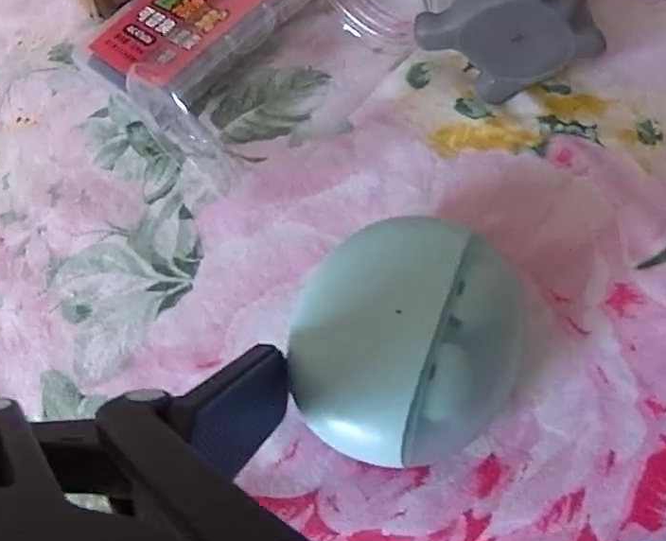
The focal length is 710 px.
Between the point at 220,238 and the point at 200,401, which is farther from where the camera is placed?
the point at 220,238

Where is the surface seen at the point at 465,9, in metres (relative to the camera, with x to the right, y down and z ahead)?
(0.033, -0.068, 0.173)

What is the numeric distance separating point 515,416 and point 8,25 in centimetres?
27.1

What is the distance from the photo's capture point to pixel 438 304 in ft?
0.462

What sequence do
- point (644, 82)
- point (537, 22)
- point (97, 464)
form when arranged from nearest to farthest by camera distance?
point (97, 464) → point (537, 22) → point (644, 82)

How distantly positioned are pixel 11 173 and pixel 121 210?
5.5 centimetres

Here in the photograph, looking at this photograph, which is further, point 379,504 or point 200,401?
point 379,504

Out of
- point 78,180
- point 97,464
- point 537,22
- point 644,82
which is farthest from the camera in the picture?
point 78,180

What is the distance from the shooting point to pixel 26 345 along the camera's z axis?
194 mm

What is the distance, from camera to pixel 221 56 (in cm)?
21.4

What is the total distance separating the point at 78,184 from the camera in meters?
0.221

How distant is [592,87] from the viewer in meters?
0.196

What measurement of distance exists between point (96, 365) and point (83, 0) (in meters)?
0.150

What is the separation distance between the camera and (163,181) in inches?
8.42

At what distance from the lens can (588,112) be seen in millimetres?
192

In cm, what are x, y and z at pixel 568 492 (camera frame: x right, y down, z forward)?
(4.8, 4.9, 14.1)

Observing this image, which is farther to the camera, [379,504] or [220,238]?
[220,238]

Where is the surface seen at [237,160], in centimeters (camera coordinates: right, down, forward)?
(-2.9, -3.3, 21.1)

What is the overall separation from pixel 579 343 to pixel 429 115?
0.084 m

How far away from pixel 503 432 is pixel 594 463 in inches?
0.85

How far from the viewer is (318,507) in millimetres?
152

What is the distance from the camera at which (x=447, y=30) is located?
178 mm

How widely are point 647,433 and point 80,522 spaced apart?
121 mm
